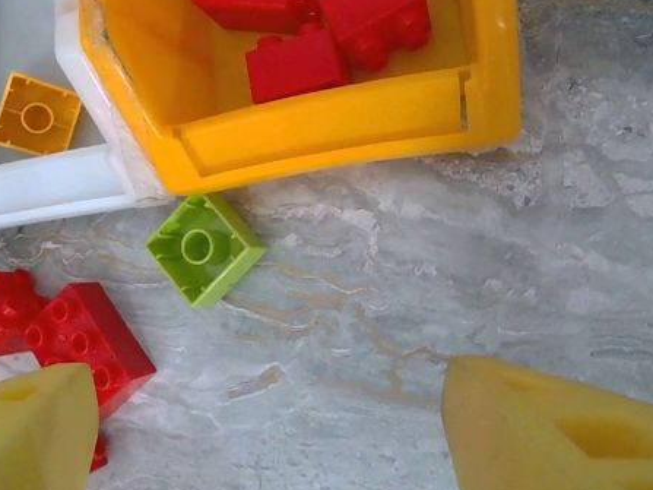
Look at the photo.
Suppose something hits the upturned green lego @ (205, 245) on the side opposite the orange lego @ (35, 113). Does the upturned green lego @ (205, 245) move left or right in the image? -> Left.
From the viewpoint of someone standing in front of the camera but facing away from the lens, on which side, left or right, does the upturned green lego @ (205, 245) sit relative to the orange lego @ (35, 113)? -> Right.
